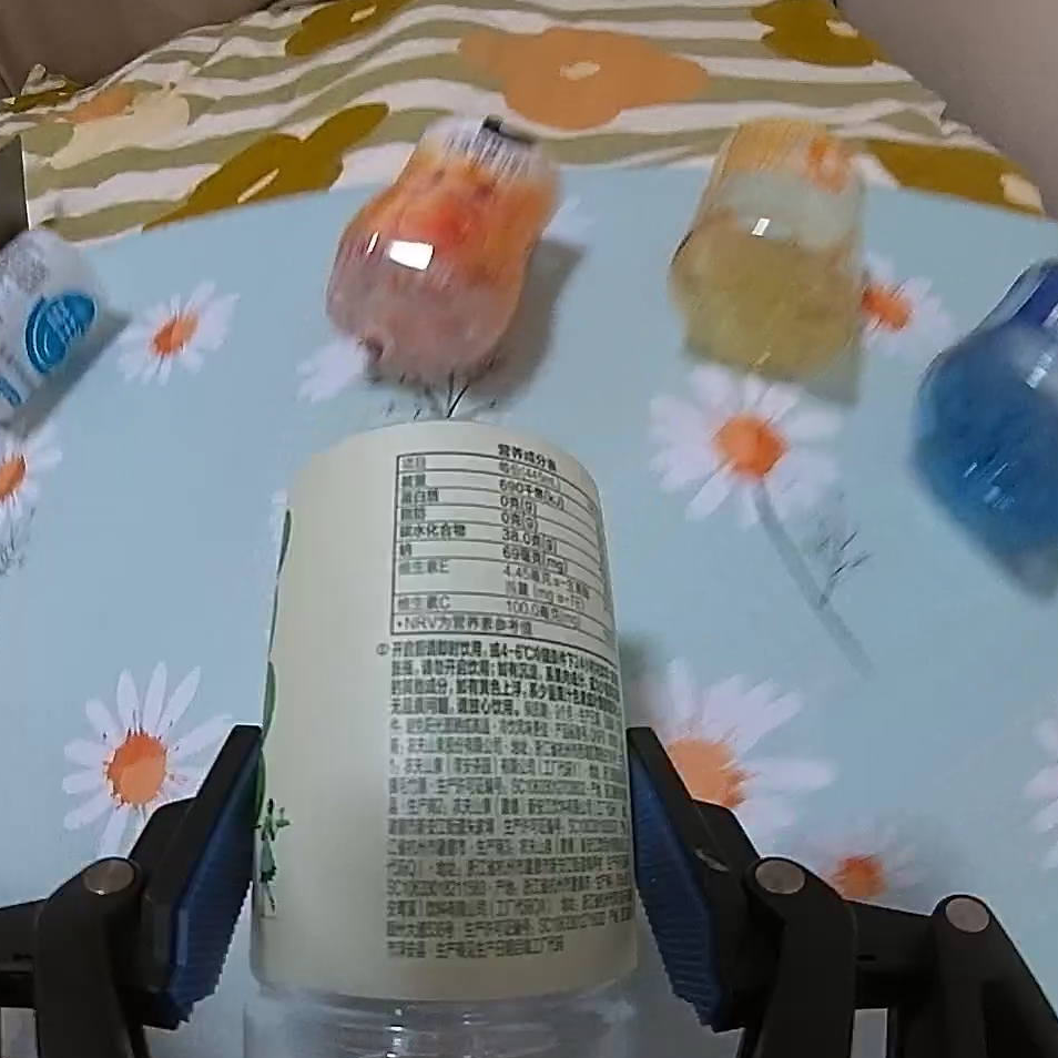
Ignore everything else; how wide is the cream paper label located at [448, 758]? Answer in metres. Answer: 0.052 metres
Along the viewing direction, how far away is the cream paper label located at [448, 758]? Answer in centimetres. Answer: 8.3 centimetres
